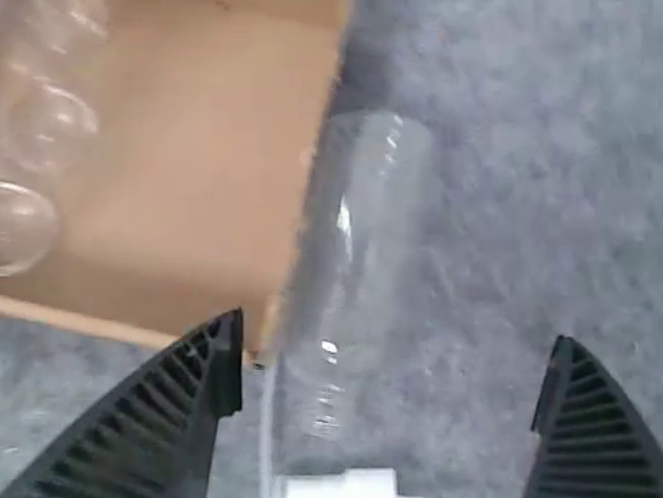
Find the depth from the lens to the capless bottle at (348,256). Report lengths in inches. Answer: approx. 10 inches
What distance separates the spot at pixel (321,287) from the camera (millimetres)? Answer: approx. 257 millimetres
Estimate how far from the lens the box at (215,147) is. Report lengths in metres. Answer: approx. 0.28 metres
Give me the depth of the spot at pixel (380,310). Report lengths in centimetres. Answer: approx. 25 centimetres
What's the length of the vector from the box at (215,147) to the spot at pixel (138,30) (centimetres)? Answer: approx. 7 centimetres
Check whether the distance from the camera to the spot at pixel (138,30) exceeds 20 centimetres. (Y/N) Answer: Y
